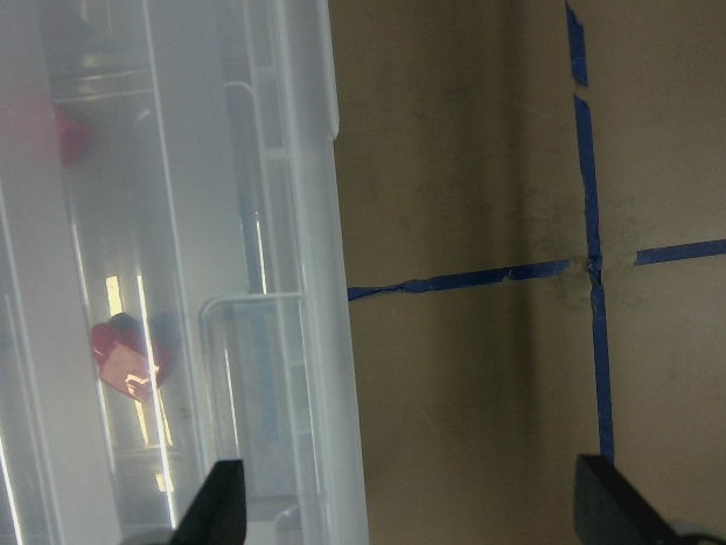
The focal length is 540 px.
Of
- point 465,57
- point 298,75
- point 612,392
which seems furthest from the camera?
point 612,392

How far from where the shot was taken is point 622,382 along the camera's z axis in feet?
1.26

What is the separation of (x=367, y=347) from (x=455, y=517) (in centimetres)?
14.7

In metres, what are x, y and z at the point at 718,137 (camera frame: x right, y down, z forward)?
(0.239, -0.091, 0.358)

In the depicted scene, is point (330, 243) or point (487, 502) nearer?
point (330, 243)

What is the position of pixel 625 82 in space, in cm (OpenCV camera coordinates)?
(17.4, -12.6, 35.4)

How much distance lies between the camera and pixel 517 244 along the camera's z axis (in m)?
0.37

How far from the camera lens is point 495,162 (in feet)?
1.19

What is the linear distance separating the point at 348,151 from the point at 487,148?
0.307 feet

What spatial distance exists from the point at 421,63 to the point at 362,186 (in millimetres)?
89

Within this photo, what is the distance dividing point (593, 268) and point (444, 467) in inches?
7.02

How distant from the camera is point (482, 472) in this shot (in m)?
0.40

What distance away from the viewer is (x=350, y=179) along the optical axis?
0.37m

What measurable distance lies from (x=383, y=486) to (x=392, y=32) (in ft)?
1.05

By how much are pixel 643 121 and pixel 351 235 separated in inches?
8.27

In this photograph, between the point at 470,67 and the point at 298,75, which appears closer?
the point at 298,75

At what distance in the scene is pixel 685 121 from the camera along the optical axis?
14.05 inches

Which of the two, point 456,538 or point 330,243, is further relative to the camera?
point 456,538

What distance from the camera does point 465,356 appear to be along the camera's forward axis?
0.38 metres

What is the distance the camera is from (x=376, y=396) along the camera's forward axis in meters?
0.39

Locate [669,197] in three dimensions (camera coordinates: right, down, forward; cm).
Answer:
(20.9, -5.1, 36.4)

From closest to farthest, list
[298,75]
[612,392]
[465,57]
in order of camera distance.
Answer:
[298,75], [465,57], [612,392]

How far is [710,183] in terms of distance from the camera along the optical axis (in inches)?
14.27
